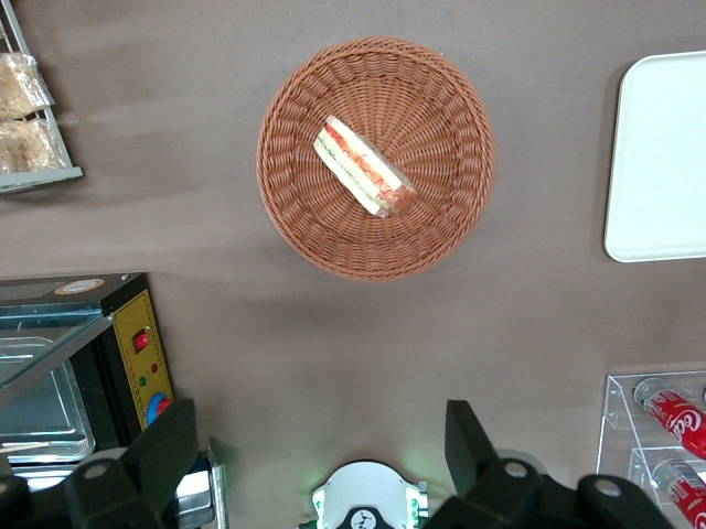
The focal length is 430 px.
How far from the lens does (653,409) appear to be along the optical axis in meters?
0.642

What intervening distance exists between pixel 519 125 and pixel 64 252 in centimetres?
67.0

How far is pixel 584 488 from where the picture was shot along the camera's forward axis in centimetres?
9.6

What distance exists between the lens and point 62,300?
21.28 inches

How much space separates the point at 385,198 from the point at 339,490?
498 mm

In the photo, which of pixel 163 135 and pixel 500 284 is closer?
pixel 163 135

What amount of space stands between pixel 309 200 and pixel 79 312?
0.320 metres

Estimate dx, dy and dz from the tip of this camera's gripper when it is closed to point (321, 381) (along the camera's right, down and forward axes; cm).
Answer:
(-4.3, 12.6, 52.1)

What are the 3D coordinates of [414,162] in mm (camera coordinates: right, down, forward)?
(76, -141, 561)

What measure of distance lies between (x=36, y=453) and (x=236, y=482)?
1.003ft

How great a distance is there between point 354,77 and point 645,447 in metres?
0.734

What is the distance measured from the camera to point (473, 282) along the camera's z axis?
0.625 metres

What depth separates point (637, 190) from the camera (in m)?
0.575

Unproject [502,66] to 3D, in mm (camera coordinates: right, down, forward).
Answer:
(185, -257, 536)

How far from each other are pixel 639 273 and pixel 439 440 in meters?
0.400

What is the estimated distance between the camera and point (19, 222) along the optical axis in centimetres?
61.9

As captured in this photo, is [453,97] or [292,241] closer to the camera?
[453,97]

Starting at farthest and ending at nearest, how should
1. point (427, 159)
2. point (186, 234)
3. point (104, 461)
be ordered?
point (186, 234) → point (427, 159) → point (104, 461)

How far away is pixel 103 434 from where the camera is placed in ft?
1.909

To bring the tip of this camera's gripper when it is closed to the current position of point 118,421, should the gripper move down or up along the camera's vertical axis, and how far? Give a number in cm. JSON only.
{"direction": "down", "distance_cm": 15.2}

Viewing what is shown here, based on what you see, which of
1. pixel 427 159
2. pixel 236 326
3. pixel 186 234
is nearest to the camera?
pixel 427 159

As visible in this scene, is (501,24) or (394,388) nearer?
(501,24)

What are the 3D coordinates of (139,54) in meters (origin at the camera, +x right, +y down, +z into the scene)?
(-0.278, -0.277, 0.546)

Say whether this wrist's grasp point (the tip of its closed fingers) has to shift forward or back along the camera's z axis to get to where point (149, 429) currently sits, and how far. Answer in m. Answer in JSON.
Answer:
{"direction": "back", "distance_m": 0.038}

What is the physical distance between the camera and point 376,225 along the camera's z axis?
0.591 m

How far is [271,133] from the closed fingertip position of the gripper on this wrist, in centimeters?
42.9

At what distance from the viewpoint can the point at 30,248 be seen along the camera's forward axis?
2.068ft
